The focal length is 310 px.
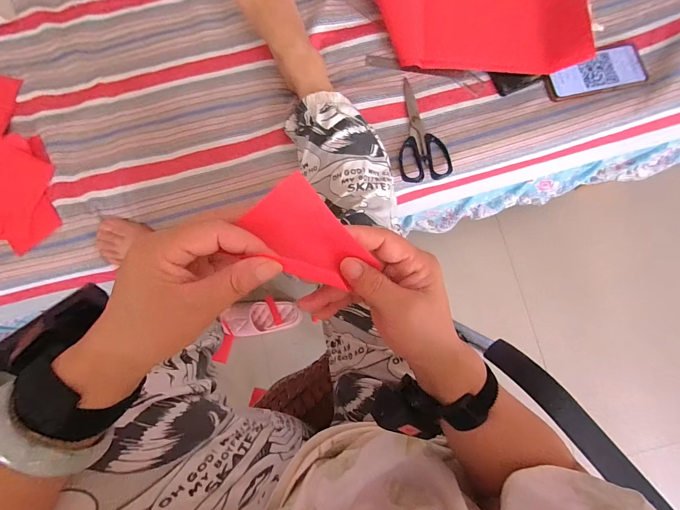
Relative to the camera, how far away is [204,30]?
0.553m

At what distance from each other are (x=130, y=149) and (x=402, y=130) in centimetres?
46.1

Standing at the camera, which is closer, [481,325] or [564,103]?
[564,103]

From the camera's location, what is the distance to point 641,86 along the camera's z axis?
549 millimetres

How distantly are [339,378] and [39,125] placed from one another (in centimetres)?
65.1

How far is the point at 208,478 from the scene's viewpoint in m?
0.281

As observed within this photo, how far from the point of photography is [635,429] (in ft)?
3.879

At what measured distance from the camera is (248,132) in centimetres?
53.9

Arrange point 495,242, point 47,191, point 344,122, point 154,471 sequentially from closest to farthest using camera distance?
1. point 154,471
2. point 344,122
3. point 47,191
4. point 495,242

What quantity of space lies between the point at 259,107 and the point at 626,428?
5.397ft

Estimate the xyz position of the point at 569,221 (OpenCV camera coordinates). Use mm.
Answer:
(936, -136, 1278)

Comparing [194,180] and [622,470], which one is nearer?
[622,470]

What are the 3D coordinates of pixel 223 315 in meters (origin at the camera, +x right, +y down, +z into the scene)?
(-0.356, 0.186, 0.958)

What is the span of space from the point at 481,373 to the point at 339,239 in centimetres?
15.7

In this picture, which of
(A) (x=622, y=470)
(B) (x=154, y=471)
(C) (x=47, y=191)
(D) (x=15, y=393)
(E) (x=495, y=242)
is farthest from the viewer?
(E) (x=495, y=242)

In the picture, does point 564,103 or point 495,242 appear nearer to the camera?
point 564,103

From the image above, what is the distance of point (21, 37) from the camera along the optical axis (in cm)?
56.0

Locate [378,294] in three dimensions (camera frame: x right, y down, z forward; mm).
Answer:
(26, 27, 214)

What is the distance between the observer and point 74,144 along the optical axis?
1.724 feet

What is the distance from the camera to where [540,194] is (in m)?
0.764

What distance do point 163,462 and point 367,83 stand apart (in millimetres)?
582

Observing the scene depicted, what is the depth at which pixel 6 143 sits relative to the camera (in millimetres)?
518

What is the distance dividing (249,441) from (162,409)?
0.344 feet
